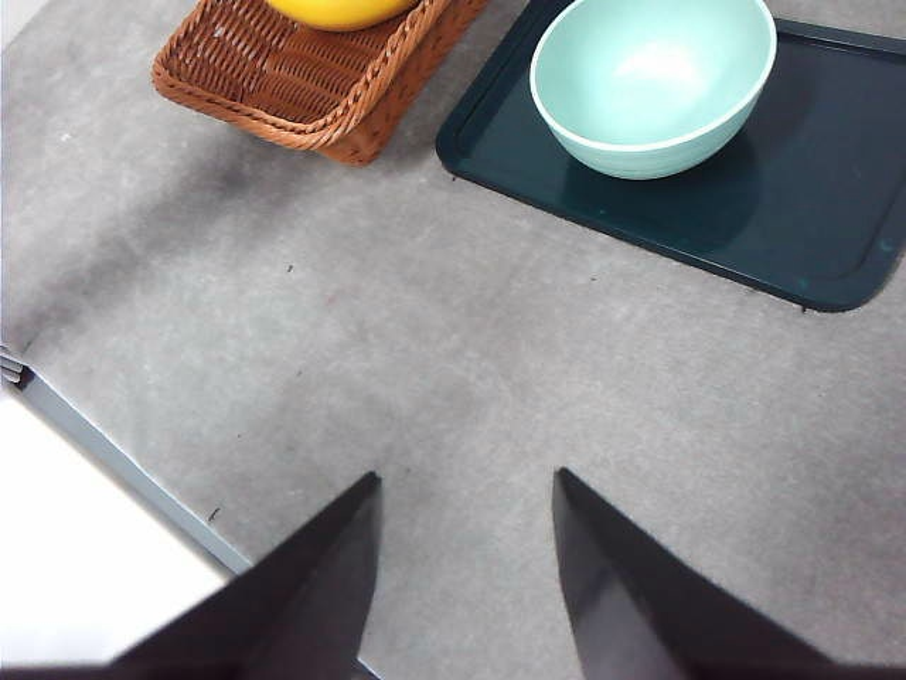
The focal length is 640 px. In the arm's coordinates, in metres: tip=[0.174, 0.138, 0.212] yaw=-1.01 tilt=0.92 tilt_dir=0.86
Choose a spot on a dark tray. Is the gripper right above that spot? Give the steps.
Dark tray: at (794, 213)
Spot straight below the gripper: (613, 600)
Offset right in the image ≈ 0.111 m
Offset up in the image ≈ 0.180 m
Image right, in the arm's axes = (cos(yaw), sin(yaw)) = (cos(-1.01), sin(-1.01)) = (0.532, -0.847)
Image up, in the arm's axes = (-sin(yaw), cos(yaw)) = (0.847, 0.532)
Move = offset right × image right + offset up × image up = 0.111 × (0.532, -0.847) + 0.180 × (0.847, 0.532) = (0.212, 0.002) m
Goal = tip + move = (0.174, 0.138) + (0.212, 0.002) = (0.386, 0.140) m
Length of the move = √(0.212² + 0.002²) = 0.212 m
Lined up (within 0.02 m)? 0.212 ≥ 0.02, so no
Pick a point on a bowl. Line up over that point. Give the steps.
Bowl: at (646, 85)
Spot straight below the gripper: (613, 600)
Offset right in the image ≈ 0.050 m
Offset up in the image ≈ 0.278 m
Image right, in the arm's axes = (cos(yaw), sin(yaw)) = (cos(-1.01), sin(-1.01)) = (0.532, -0.847)
Image up, in the arm's axes = (-sin(yaw), cos(yaw)) = (0.847, 0.532)
Move = offset right × image right + offset up × image up = 0.050 × (0.532, -0.847) + 0.278 × (0.847, 0.532) = (0.262, 0.106) m
Goal = tip + move = (0.174, 0.138) + (0.262, 0.106) = (0.436, 0.244) m
Length of the move = √(0.262² + 0.106²) = 0.283 m
Lined up before the move (within 0.02 m)? 0.283 ≥ 0.02, so no
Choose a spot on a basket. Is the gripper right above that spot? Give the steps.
Basket: at (306, 88)
Spot straight below the gripper: (613, 600)
Offset right in the image ≈ -0.184 m
Offset up in the image ≈ 0.350 m
Image right, in the arm's axes = (cos(yaw), sin(yaw)) = (cos(-1.01), sin(-1.01)) = (0.532, -0.847)
Image up, in the arm's axes = (-sin(yaw), cos(yaw)) = (0.847, 0.532)
Move = offset right × image right + offset up × image up = -0.184 × (0.532, -0.847) + 0.350 × (0.847, 0.532) = (0.199, 0.342) m
Goal = tip + move = (0.174, 0.138) + (0.199, 0.342) = (0.373, 0.480) m
Length of the move = √(0.199² + 0.342²) = 0.396 m
Lined up (within 0.02 m)? 0.396 ≥ 0.02, so no
